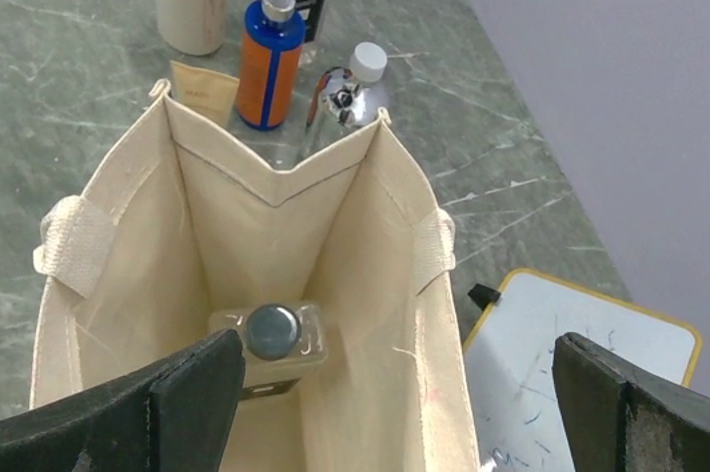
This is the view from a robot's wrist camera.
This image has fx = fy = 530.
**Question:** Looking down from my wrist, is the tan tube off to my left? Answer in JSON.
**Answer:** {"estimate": true}

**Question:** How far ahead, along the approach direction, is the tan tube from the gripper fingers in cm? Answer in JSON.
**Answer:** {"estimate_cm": 32.0}

